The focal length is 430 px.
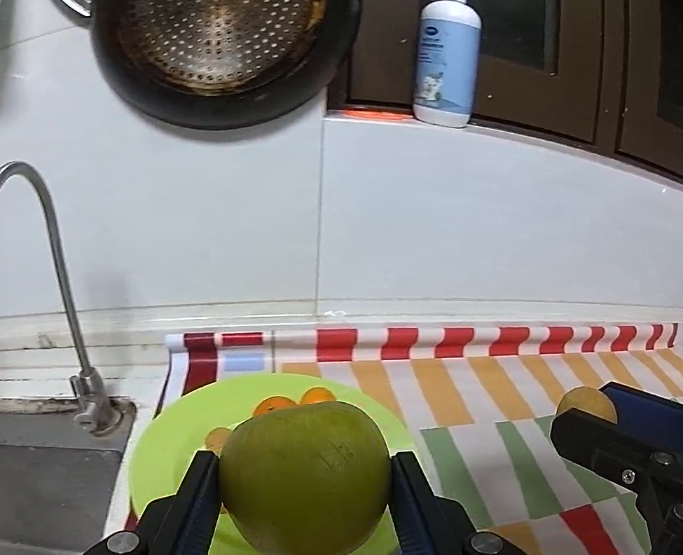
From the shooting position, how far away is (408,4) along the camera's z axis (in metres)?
0.394

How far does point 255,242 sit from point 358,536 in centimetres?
33.9

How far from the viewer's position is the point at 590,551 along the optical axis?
0.235 metres

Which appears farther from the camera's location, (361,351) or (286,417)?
(361,351)

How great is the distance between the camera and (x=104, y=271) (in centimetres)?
38.7

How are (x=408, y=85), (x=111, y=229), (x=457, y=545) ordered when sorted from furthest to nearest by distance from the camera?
(x=408, y=85), (x=111, y=229), (x=457, y=545)

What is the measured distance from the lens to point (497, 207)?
43.3cm

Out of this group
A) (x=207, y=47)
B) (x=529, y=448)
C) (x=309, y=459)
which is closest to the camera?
(x=309, y=459)

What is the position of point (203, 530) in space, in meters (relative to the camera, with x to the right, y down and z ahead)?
(-0.031, 0.056, 0.081)

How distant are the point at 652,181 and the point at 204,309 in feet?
1.878

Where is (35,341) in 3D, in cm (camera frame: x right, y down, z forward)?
(-33.6, 5.8, 38.4)

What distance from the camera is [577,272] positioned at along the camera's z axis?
1.586 feet

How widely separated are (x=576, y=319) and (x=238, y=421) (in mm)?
429

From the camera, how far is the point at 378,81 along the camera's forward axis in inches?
16.79

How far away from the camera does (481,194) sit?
424 mm

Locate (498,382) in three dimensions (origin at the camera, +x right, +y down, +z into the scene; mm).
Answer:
(170, 107, 431)

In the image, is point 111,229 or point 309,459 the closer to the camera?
point 309,459

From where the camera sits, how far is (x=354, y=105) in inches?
17.03

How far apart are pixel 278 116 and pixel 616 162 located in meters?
0.436

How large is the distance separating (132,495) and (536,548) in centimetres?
29.1

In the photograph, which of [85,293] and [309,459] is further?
[85,293]

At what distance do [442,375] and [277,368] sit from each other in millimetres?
173

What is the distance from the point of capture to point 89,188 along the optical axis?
352 mm
